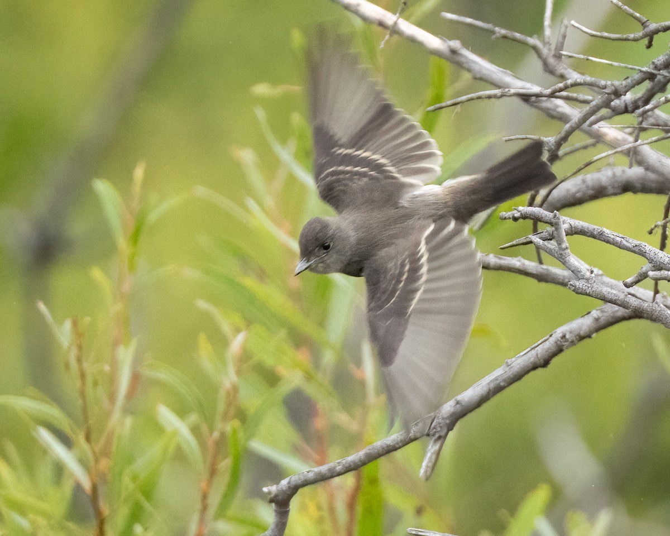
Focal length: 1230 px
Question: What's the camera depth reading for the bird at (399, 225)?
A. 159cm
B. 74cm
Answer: B

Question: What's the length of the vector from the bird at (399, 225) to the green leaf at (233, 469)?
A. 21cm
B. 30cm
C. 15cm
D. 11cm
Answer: A

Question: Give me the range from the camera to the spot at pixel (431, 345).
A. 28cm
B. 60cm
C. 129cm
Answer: B

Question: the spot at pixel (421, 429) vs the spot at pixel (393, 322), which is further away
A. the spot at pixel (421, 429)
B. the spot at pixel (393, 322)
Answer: B

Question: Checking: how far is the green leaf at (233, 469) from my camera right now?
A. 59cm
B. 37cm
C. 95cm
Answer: A

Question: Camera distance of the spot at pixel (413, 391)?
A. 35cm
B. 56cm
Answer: B

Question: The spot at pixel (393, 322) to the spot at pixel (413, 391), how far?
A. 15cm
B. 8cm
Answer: B

